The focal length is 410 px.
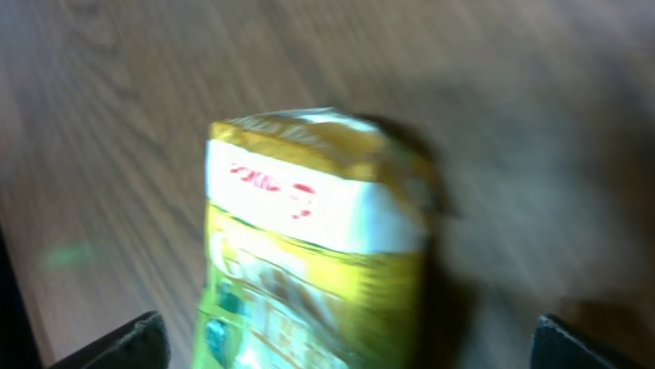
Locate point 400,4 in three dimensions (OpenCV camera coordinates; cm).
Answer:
(2.2, -5.4, 12.2)

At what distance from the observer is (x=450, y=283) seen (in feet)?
0.384

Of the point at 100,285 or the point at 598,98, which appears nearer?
the point at 598,98

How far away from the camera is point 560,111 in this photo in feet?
0.323

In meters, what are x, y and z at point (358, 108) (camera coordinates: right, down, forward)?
(0.010, -0.025, 0.132)

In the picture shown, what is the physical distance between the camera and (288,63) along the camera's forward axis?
14.8 cm

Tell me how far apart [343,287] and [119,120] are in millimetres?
173

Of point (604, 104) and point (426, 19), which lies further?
point (426, 19)

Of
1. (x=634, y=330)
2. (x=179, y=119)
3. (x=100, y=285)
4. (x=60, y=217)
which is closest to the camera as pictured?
(x=634, y=330)

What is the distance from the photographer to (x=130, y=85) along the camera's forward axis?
20.7cm

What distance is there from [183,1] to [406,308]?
159 millimetres

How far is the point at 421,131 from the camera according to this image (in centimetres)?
12.0

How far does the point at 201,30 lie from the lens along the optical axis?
0.174 metres

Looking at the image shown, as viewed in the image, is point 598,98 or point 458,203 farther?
point 458,203

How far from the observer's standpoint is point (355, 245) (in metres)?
0.095

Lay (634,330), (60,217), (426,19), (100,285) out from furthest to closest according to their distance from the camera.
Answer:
(60,217)
(100,285)
(426,19)
(634,330)

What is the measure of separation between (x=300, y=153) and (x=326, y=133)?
0.033ft

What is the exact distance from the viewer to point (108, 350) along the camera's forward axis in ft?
0.247

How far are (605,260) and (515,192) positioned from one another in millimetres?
26

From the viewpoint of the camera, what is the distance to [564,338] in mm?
78

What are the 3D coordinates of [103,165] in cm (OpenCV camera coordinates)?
(-12.2, -1.0, 22.7)

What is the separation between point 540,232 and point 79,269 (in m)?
0.256

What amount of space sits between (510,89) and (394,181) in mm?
41
